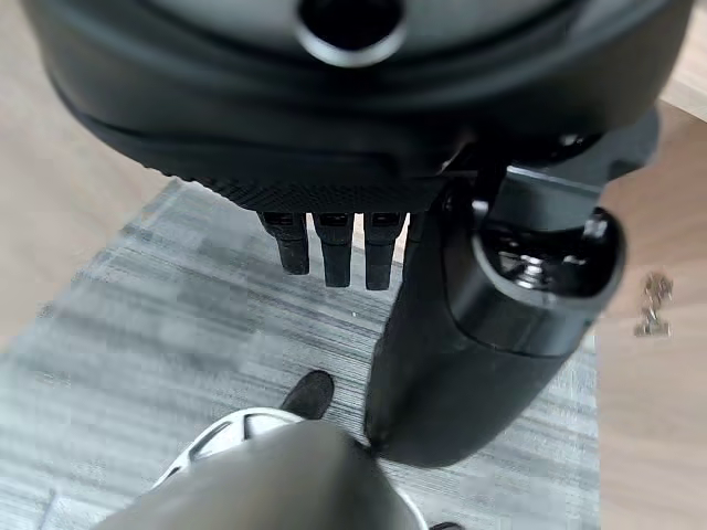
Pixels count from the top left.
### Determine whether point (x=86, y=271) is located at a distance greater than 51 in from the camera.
No.

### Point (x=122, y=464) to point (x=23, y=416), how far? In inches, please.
6.4

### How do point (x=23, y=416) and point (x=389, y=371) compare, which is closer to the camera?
point (x=389, y=371)

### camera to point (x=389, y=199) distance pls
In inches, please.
3.2

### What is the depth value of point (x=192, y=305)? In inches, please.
21.9

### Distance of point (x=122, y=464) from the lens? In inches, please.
19.0

